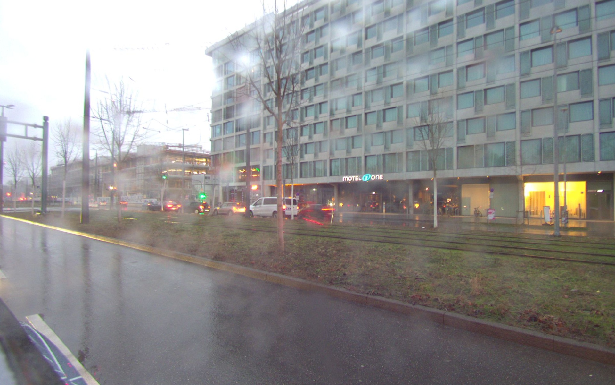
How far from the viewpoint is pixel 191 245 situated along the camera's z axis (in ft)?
30.1

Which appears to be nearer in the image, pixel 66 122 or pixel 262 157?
pixel 66 122

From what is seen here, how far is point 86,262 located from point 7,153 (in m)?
37.6

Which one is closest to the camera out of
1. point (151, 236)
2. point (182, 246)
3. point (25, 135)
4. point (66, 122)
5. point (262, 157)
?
point (182, 246)

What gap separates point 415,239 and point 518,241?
3.23m

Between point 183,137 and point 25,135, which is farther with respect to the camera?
point 183,137

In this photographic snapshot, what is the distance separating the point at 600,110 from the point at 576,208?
8.57 meters

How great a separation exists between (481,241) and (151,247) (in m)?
9.95

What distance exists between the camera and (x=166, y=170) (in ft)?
118

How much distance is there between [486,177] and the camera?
3439cm

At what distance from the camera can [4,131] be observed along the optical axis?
22.7 m

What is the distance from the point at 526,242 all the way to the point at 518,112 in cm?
2701

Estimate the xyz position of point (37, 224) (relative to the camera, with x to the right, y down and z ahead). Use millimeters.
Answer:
(-15376, 1859, 18516)

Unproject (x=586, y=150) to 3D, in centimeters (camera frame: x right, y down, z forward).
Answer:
(2475, -350, 2792)

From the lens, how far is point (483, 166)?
33137mm

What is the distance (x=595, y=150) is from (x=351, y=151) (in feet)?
81.4

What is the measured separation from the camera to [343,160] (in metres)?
44.7

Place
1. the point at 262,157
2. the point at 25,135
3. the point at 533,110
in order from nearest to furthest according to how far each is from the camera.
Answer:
the point at 25,135, the point at 533,110, the point at 262,157

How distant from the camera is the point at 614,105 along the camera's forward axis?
1055 inches

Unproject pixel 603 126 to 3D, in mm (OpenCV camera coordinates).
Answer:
(25532, -5319, 27091)

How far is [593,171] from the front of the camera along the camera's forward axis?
92.1ft

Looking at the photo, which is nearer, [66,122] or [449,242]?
[449,242]

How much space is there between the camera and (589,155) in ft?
90.9
